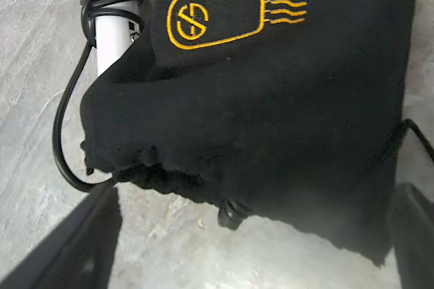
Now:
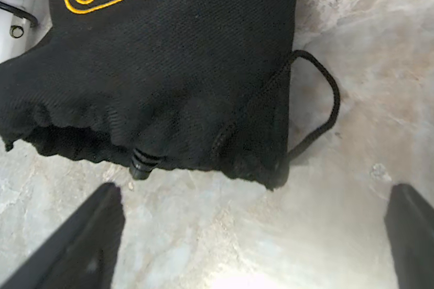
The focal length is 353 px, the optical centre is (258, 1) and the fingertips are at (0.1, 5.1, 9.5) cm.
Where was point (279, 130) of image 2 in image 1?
[387, 201]
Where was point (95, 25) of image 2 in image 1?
[200, 63]
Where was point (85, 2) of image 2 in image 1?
[190, 37]
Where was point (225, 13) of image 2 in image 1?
[344, 73]
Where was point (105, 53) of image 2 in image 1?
[217, 99]
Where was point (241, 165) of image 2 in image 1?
[346, 234]
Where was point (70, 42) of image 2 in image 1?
[178, 81]
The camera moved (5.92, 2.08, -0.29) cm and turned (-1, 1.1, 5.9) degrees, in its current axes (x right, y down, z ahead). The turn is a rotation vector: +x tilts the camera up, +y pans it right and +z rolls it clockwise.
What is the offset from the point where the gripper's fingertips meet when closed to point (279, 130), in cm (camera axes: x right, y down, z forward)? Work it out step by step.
In image 1: (387, 201)
Lens distortion: small
Without the rotation = (387, 201) rotated by (1, -1.1, -5.9) degrees = (397, 178)
Shift in x = 397 - 279 = 118 px
Pixels from centre = 397 - 258 = 139 px
Depth = (focal length × move right - pixels from centre × move ahead) / shift = (353 × 5.92 - 139 × (-0.29)) / 118 = (2089.76 - (-40.31)) / 118 = 2130.07 / 118 = 18.1 cm
Right of the camera ≈ 1.0 cm
Down from the camera ≈ 6.2 cm
Offset = (right, down, depth) - fingertips = (1.0, 6.2, 18.1) - (0.1, 5.1, 9.5) = (0.9, 1.1, 8.6) cm
Between the fingers? no
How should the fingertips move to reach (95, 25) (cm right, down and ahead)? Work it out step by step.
In image 1: (200, 63)
Lens distortion: small
Without the rotation = (200, 63) rotated by (1, -1.1, -5.9) degrees = (200, 63)
Shift in x = 200 - 95 = 105 px
Pixels from centre = 200 - 258 = -58 px
Depth = (focal length × move right - pixels from centre × move ahead) / shift = (353 × 5.92 - (-58) × (-0.29)) / 105 = (2089.76 - 16.82) / 105 = 2072.94 / 105 = 19.7 cm
Right of the camera = (x - centre x) × depth / focal length = (95 - 258) × 19.7 / 353 = -9.1 cm
Down from the camera = (y - centre y) × depth / focal length = (25 - 1) × 19.7 / 353 = 1.3 cm
Offset = (right, down, depth) - fingertips = (-9.1, 1.3, 19.7) - (0.1, 5.1, 9.5) = (-9.2, -3.8, 10.2) cm
Between the fingers? no
